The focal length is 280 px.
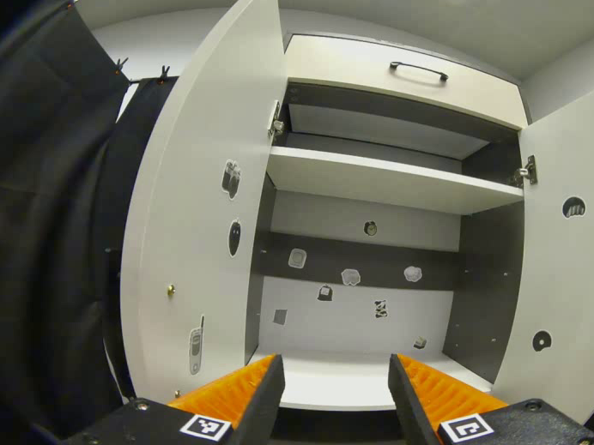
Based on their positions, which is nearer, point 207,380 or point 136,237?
point 136,237

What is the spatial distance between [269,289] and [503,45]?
2428 mm

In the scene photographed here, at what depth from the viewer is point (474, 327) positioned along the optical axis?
500mm

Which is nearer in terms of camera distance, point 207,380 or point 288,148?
point 207,380

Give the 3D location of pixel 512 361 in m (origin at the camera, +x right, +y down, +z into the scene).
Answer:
(0.378, 0.294, 0.321)

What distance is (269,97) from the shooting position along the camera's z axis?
35.9 cm

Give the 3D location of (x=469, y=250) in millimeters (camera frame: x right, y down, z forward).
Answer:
(442, 84, 606)

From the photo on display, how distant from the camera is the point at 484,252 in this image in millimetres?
531

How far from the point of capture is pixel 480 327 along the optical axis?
475 millimetres

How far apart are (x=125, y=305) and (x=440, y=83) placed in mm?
624

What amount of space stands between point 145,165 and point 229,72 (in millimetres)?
129

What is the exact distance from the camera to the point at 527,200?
1.267 ft

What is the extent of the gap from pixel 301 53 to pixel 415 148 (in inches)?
16.90

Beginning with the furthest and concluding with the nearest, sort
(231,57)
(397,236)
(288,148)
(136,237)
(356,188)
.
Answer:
1. (397,236)
2. (356,188)
3. (288,148)
4. (231,57)
5. (136,237)

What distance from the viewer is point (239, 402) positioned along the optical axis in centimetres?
9.1

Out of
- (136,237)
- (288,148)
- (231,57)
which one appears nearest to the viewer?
(136,237)

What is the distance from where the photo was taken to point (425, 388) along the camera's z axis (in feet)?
0.304

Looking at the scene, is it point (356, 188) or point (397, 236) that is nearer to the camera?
point (356, 188)

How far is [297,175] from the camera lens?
528 millimetres

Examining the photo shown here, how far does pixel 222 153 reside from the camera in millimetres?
240

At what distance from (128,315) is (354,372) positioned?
0.567 metres

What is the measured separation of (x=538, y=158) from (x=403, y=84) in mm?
312

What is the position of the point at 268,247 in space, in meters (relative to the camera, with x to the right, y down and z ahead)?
(-0.075, 0.072, 0.705)
